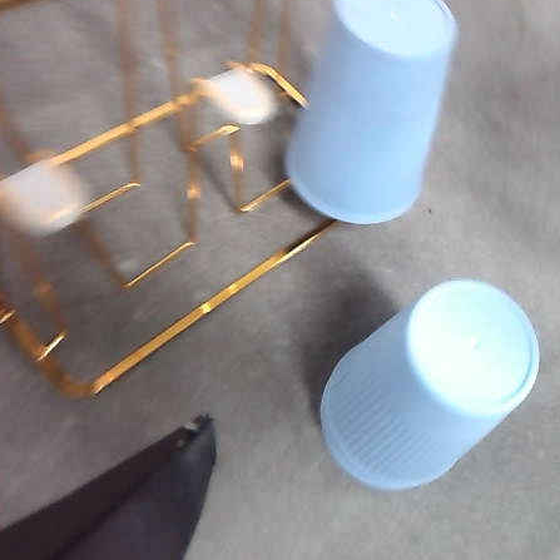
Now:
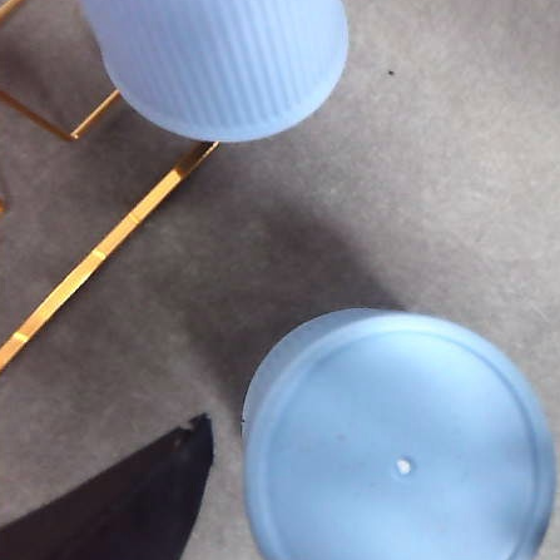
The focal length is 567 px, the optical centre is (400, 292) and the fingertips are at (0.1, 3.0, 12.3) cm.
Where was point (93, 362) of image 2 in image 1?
[225, 346]
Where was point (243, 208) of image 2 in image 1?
[334, 270]
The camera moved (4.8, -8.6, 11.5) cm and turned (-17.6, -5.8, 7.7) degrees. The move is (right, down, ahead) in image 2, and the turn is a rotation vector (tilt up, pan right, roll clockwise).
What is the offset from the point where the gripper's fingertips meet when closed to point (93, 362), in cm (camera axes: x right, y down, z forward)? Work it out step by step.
Same point in image 1: (225, 346)
Lens distortion: small
Corrected for the turn = (225, 346) rotated by (17.6, 5.8, -7.7) degrees = (282, 190)
Shift in x = 282 - 93 = 189 px
Pixels from centre = 282 - 400 = -118 px
Depth = (focal length * move right - pixels from centre * move ahead) / shift = (567 * 4.8 - (-118) * 11.5) / 189 = (2721.6 - (-1357)) / 189 = 4078.6 / 189 = 21.6 cm
Right of the camera = (x - centre x) * depth / focal length = (93 - 400) * 21.6 / 567 = -11.7 cm
Down from the camera = (y - centre y) * depth / focal length = (362 - 292) * 21.6 / 567 = 2.7 cm
From the fingertips = (right, down, depth) - fingertips = (-11.7, 2.7, 21.6) - (0.1, 3.0, 12.3) = (-11.8, -0.3, 9.3) cm
If I closed now, would that point be between the fingertips? no
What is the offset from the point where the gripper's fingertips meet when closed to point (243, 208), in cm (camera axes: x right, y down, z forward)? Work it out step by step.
Same point in image 1: (334, 270)
Lens distortion: small
Corrected for the turn = (334, 270) rotated by (17.6, 5.8, -7.7) degrees = (375, 95)
Shift in x = 375 - 243 = 132 px
Pixels from centre = 375 - 400 = -25 px
Depth = (focal length * move right - pixels from centre * move ahead) / shift = (567 * 4.8 - (-25) * 11.5) / 132 = (2721.6 - (-287.5)) / 132 = 3009.1 / 132 = 22.8 cm
Right of the camera = (x - centre x) * depth / focal length = (243 - 400) * 22.8 / 567 = -6.3 cm
Down from the camera = (y - centre y) * depth / focal length = (208 - 292) * 22.8 / 567 = -3.4 cm
From the fingertips = (right, down, depth) - fingertips = (-6.3, -3.4, 22.8) - (0.1, 3.0, 12.3) = (-6.4, -6.4, 10.5) cm
If I closed now, would that point be between the fingertips? no
